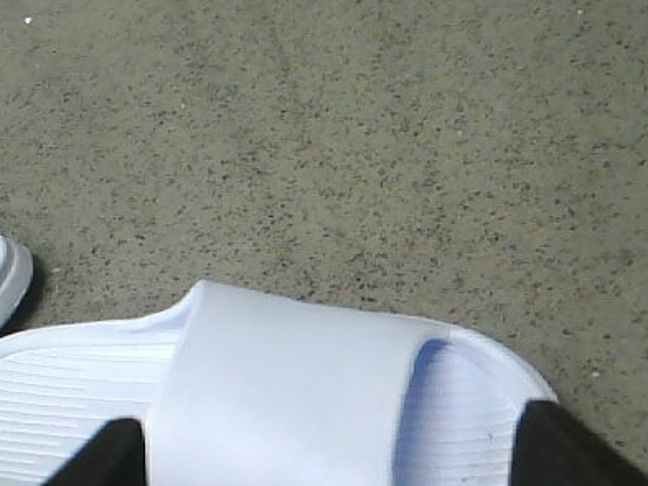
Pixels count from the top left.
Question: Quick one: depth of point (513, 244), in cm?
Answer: 32.4 cm

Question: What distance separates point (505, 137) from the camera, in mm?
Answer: 366 mm

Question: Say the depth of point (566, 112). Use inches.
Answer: 14.4 in

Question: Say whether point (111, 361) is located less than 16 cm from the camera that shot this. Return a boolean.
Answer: False

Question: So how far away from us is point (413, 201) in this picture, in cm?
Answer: 35.6 cm

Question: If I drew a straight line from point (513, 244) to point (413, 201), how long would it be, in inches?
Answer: 2.1 in

